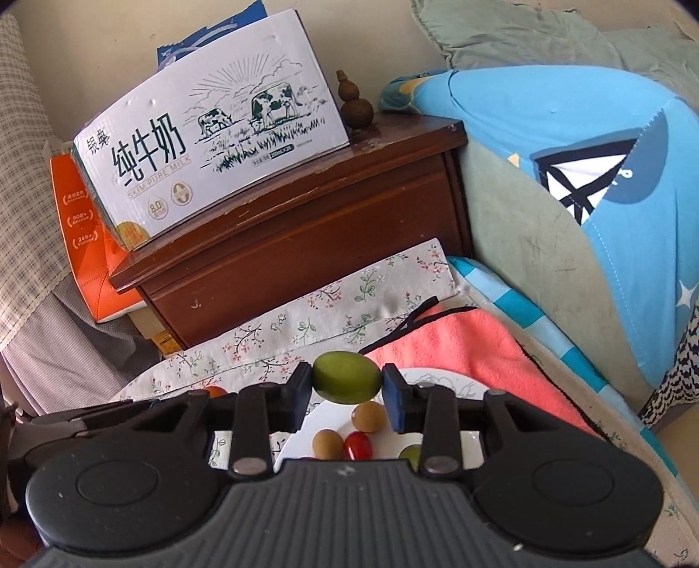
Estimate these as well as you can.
<question>If I'm looking through this camera, how far away is the point at [306, 429]? Tell me briefly.</question>
<answer>It's about 10.6 in away.</answer>
<question>need distance the point at [569, 224] to the point at [402, 188]
Tell me briefly.</question>
<answer>Close to 8.3 in.</answer>
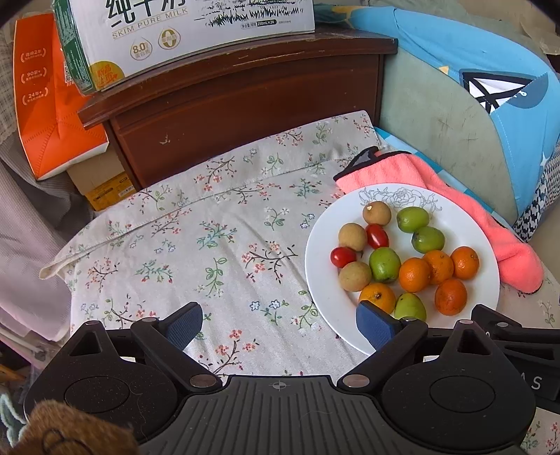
<question>If I'm looking through this camera, how far away is the point at [215, 114]? Tell me briefly.</question>
<answer>It's about 12.8 in away.</answer>
<question>need distance the point at [423, 63] to the point at [209, 407]
Tell me briefly.</question>
<answer>Close to 18.5 in.</answer>
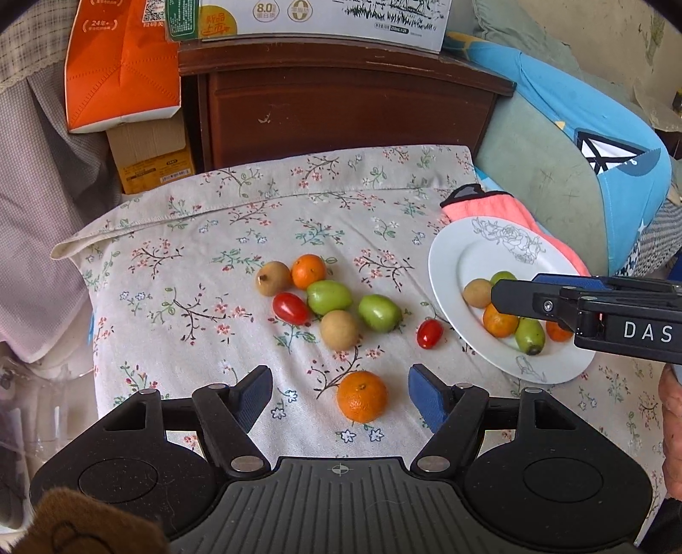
<question>If I'm looking through this camera, how far away is the point at [578, 121]? Tell me briefly.</question>
<answer>It's about 12.3 in away.</answer>
<question>need distance the point at [510, 240] to the point at [244, 162]
Tell me briefly.</question>
<answer>Close to 13.1 in.</answer>
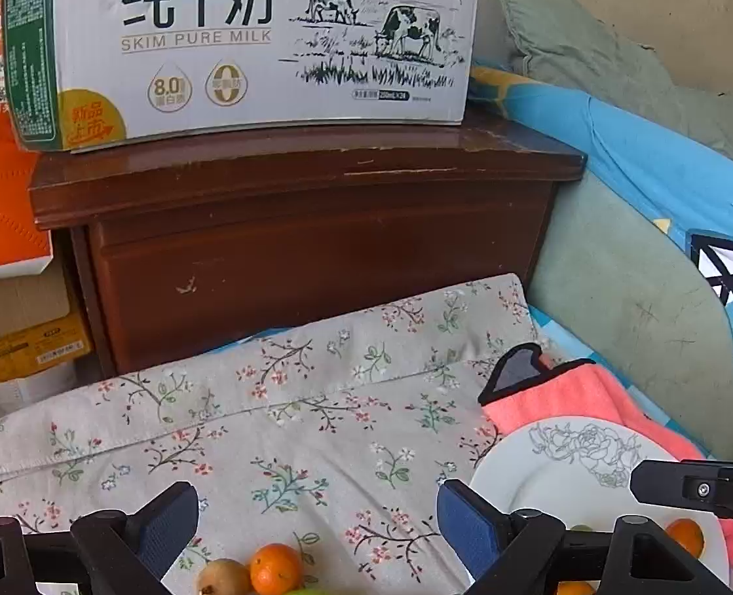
<question>If I'm looking through this camera, how far away is the point at [371, 380]? Tell me briefly.</question>
<answer>It's about 15.4 in away.</answer>
<question>need distance the point at [261, 406] to the point at [371, 380]
Tell me briefly.</question>
<answer>Close to 3.7 in.</answer>
